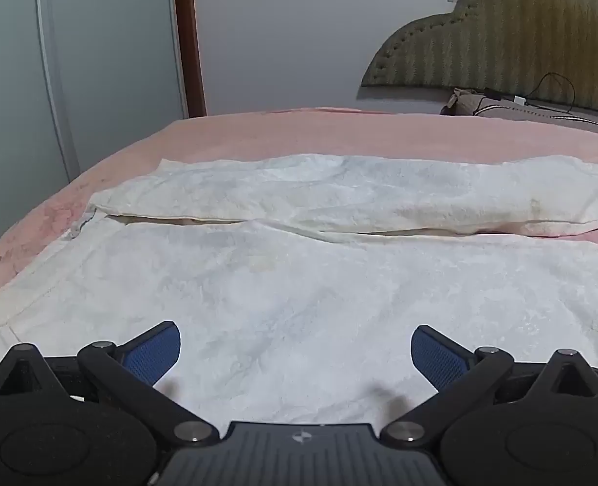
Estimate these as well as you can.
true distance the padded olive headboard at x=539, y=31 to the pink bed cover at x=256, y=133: 1.501 m
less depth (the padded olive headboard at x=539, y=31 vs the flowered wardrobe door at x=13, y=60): the flowered wardrobe door
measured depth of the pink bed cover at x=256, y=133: 0.657 m
